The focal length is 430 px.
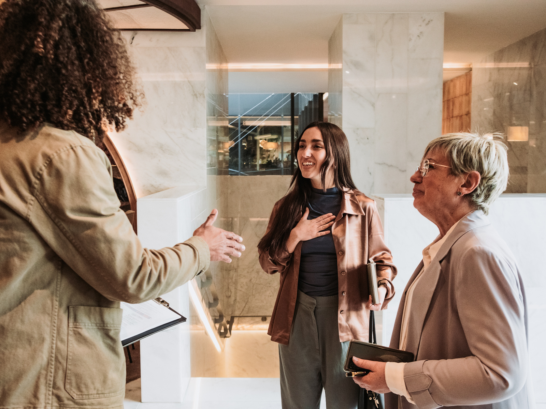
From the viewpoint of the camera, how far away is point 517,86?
5435 mm

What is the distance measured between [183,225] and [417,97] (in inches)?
108

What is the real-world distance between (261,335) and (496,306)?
656cm

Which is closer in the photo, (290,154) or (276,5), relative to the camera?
(276,5)

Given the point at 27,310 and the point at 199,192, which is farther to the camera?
the point at 199,192

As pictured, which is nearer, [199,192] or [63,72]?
[63,72]

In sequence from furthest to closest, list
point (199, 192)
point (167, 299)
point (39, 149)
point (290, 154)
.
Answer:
point (290, 154) → point (199, 192) → point (167, 299) → point (39, 149)

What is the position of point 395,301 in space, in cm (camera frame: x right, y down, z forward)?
(81, 65, 285)

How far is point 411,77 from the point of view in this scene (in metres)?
4.24

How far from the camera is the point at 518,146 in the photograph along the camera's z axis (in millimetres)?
5427

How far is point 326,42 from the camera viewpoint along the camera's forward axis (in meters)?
5.42

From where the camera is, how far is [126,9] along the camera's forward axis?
318 cm

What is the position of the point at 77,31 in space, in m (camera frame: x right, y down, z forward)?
(-0.45, -0.40, 0.96)

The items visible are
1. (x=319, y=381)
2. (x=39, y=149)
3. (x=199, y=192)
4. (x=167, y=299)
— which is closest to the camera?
(x=39, y=149)

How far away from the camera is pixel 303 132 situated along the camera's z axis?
7.18 feet

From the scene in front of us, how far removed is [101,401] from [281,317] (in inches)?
44.6

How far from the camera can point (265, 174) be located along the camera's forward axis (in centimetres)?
808

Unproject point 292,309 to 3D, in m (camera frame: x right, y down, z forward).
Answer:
(0.09, 0.48, 1.96)

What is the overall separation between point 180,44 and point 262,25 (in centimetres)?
109

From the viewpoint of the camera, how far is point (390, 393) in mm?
1341

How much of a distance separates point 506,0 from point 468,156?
360 cm

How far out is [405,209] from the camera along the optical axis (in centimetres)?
275

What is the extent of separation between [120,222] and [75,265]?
0.13m
